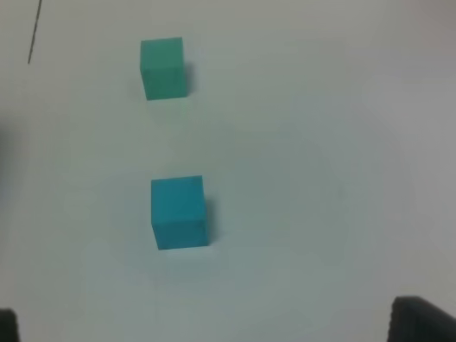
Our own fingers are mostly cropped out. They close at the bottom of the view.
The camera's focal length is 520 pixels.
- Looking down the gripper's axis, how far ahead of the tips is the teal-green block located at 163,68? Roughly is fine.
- 39 cm
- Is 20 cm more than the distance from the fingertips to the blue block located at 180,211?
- no
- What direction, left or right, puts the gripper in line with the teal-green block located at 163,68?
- left
